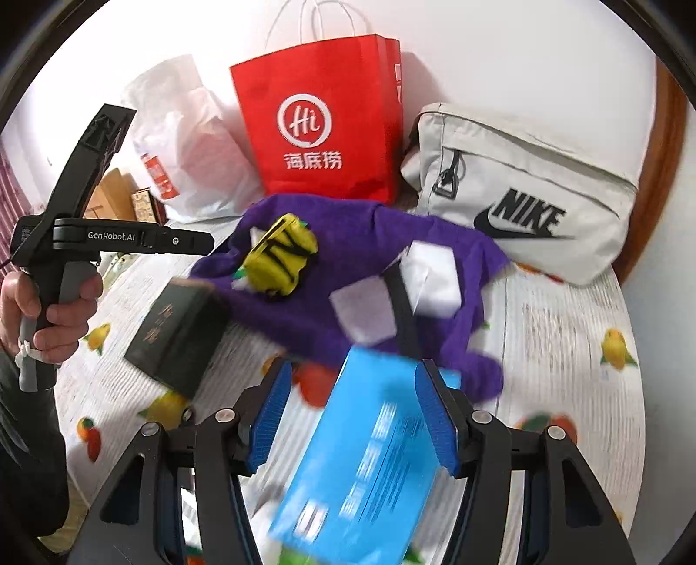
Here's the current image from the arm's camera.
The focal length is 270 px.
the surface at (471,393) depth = 20.4 cm
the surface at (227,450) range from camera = 6.1 cm
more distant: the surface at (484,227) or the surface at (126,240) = the surface at (484,227)
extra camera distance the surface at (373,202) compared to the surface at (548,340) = 11.2 cm
